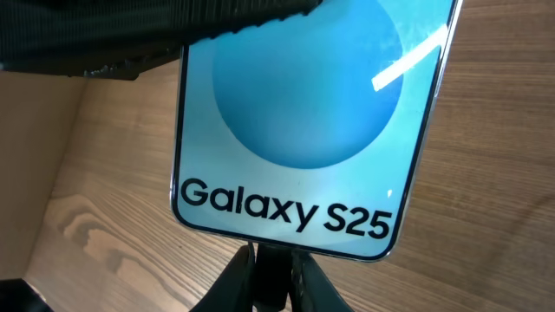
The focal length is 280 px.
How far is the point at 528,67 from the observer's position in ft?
0.922

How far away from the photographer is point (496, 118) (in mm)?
285

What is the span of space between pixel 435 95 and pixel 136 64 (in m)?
0.095

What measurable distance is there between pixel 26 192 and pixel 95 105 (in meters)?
0.259

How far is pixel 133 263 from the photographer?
0.498 metres

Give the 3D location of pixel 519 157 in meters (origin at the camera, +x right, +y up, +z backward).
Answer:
(0.236, -0.002, -0.269)

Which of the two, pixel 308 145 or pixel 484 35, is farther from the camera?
pixel 484 35

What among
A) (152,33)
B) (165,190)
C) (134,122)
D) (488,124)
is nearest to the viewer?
(152,33)

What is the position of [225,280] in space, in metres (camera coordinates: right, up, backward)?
(-0.012, -0.030, -0.068)

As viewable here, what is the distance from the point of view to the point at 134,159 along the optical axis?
55.8 centimetres

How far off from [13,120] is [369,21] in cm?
81.3

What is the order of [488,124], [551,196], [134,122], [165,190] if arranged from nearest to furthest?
[551,196]
[488,124]
[165,190]
[134,122]

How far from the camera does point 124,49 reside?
0.244 ft

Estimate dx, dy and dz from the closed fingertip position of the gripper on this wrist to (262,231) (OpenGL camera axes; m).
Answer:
(-0.004, 0.012, 0.010)

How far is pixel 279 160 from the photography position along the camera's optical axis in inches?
3.20

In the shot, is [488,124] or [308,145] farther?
[488,124]

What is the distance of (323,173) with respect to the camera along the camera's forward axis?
0.081m

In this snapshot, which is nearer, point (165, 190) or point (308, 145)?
point (308, 145)

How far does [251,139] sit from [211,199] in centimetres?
2.2

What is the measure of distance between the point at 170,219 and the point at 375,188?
0.457m

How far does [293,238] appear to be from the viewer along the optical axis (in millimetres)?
84

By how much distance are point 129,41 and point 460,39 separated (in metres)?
0.365

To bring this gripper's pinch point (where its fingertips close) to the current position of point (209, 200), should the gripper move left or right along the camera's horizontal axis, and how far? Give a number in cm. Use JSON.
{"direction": "left", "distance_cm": 1.9}

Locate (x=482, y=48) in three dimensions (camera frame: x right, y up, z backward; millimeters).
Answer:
(227, 117, -304)

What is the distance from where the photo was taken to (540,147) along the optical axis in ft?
0.865

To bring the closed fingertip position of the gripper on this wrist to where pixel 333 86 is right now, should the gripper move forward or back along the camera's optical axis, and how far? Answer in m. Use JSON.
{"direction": "back", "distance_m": 0.018}

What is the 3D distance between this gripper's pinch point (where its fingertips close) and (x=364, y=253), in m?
0.030
